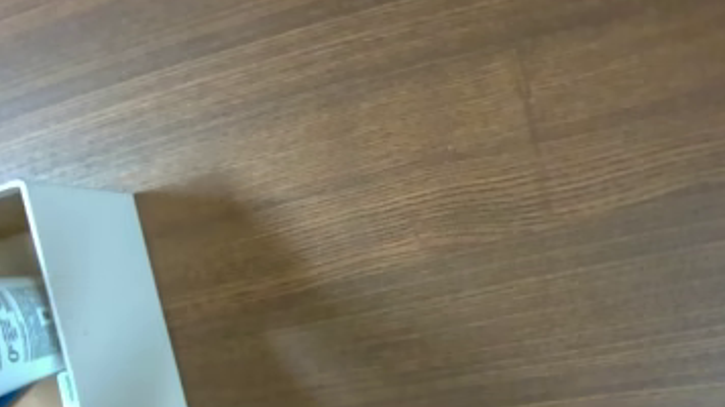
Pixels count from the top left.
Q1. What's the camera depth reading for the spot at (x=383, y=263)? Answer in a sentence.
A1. The spot at (x=383, y=263) has a depth from the camera of 380mm.

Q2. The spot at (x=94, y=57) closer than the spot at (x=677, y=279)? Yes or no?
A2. no

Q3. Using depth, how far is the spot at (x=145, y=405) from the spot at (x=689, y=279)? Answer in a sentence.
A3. The spot at (x=689, y=279) lies at a distance from the spot at (x=145, y=405) of about 299mm.

